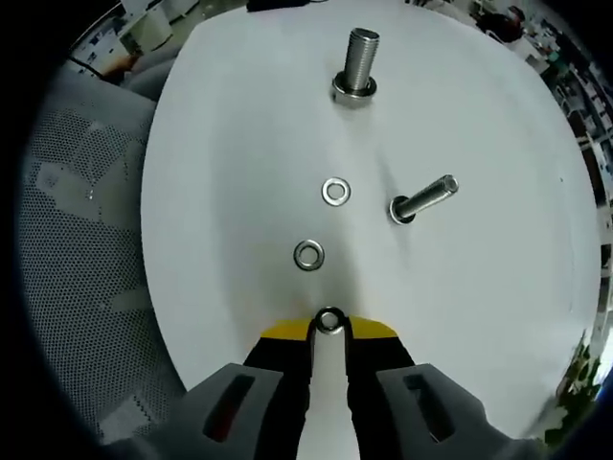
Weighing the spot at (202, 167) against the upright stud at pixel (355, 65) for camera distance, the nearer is the upright stud at pixel (355, 65).
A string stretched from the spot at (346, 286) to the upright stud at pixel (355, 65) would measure 15 centimeters.
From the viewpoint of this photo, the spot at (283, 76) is 14 centimeters away.
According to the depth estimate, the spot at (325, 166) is 13 centimeters from the camera.
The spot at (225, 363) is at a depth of 11 centimeters.
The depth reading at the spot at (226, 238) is 12 centimeters.
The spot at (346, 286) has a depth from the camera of 12 centimeters.
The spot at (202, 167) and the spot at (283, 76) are 11 centimeters apart.
